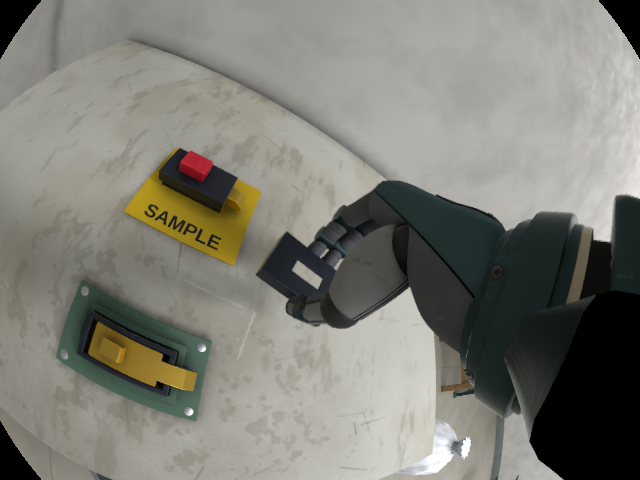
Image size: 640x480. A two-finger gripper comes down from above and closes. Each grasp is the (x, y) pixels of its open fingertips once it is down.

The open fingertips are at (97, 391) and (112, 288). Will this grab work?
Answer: Yes

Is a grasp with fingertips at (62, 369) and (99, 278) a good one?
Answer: No

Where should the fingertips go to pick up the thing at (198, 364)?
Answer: [[120, 403], [145, 304]]

